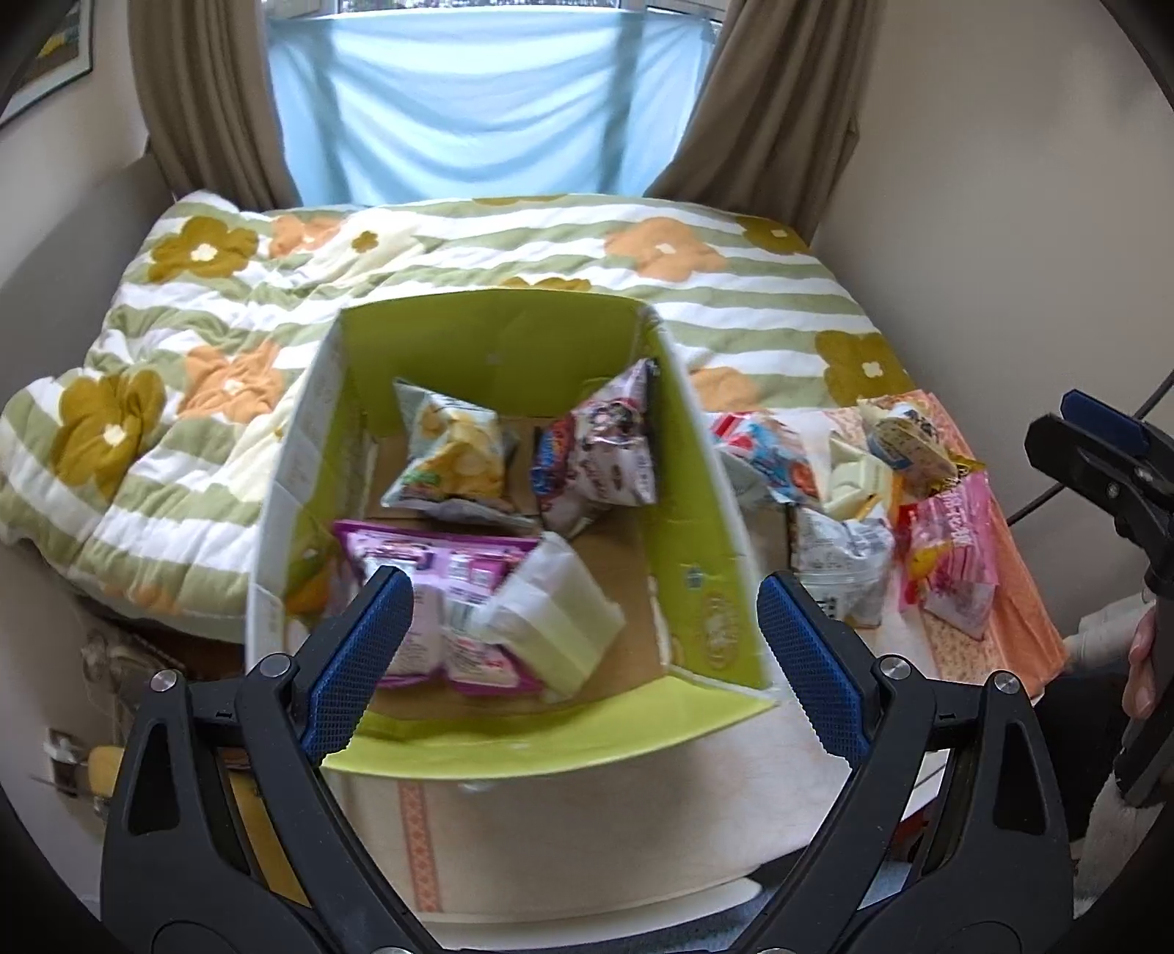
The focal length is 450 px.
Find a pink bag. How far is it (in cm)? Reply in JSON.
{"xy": [954, 551], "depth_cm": 28.9}
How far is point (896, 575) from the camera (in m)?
0.35
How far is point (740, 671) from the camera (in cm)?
20.9
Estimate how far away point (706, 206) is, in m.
1.16
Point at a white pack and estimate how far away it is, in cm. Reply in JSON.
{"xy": [551, 617], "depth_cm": 23.2}
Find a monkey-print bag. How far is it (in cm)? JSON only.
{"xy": [610, 456], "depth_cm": 29.3}
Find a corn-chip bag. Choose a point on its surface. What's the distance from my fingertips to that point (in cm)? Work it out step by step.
Where the fingertips would meet: at (586, 569), depth ≈ 13.1 cm
Corn-chip bag: at (452, 456), depth ≈ 28.4 cm
Ahead = object depth - fingertip depth = 28.4 - 13.1 = 15.3 cm
Right of the fingertips ≈ -8.7 cm
Down from the fingertips ≈ -3.2 cm
Straight-line distance = √(ahead² + right² + down²) = √(15.3² + (-8.7)² + (-3.2)²) = 17.9 cm
